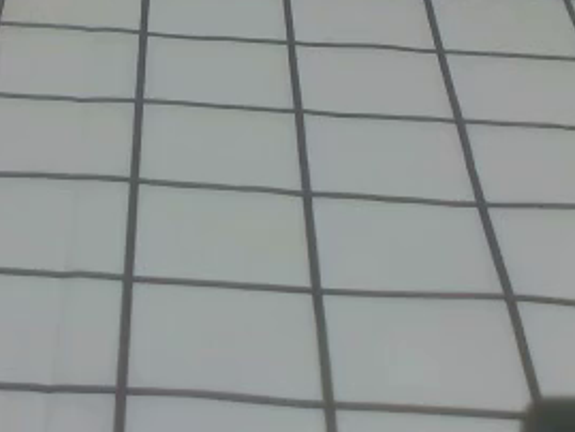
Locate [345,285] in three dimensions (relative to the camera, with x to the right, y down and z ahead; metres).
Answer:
(0.015, 0.018, 0.333)

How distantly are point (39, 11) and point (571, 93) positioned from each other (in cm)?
16.9

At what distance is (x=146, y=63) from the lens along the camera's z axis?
402 millimetres

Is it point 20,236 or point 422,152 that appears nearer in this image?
point 20,236

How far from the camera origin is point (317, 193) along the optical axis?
0.361 metres

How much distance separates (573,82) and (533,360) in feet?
0.420

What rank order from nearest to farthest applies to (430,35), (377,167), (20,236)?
(20,236) → (377,167) → (430,35)

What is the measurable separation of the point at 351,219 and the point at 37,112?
0.098m

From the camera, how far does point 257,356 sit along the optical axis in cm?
31.0

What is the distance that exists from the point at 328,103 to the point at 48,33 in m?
0.093

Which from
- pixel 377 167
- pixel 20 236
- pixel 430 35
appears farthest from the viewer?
pixel 430 35

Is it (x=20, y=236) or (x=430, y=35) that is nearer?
(x=20, y=236)

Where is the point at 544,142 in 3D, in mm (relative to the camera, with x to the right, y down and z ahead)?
(74, -21, 392)

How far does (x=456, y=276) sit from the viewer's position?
34.1 cm

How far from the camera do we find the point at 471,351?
12.61 inches

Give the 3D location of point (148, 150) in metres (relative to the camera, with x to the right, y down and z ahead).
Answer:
(-0.039, -0.019, 0.367)

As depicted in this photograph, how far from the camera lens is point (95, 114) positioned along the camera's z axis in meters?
0.378

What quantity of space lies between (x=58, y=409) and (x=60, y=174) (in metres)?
0.087

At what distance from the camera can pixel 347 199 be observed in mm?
360

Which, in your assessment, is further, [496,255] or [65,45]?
[65,45]

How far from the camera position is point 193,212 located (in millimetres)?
348

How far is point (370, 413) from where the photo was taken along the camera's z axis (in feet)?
0.985

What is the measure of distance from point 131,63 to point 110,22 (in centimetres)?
2.4
